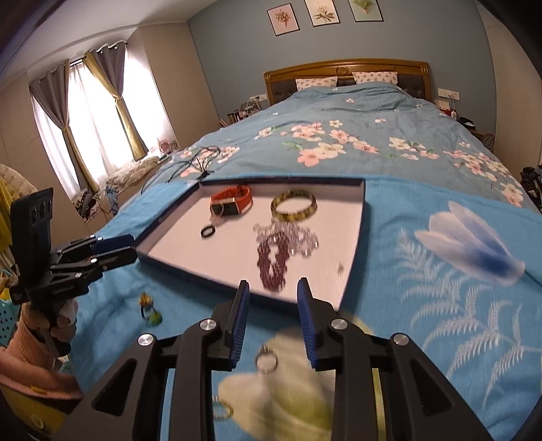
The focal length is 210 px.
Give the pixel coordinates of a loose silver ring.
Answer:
[267, 362]

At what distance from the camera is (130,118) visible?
1.777 m

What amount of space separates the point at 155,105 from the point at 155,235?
2.557m

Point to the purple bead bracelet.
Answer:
(273, 260)

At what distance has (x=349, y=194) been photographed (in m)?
0.261

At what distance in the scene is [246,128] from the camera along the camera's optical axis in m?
1.155

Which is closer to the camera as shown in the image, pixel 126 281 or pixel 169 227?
pixel 126 281

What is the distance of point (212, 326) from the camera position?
0.074m

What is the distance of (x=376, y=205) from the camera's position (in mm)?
243

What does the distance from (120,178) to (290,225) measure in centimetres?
226.5

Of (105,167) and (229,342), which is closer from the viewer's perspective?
(229,342)

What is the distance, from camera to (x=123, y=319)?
0.198 m

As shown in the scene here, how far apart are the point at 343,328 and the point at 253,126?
125.6 centimetres

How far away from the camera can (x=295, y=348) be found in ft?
0.470

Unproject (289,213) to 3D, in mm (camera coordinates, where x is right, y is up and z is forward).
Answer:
(21, 27, 256)

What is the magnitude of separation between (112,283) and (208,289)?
0.196 meters

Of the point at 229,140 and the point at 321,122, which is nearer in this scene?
the point at 321,122

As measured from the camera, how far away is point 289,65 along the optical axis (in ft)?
5.724

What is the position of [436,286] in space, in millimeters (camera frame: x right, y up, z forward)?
(149, -47, 141)
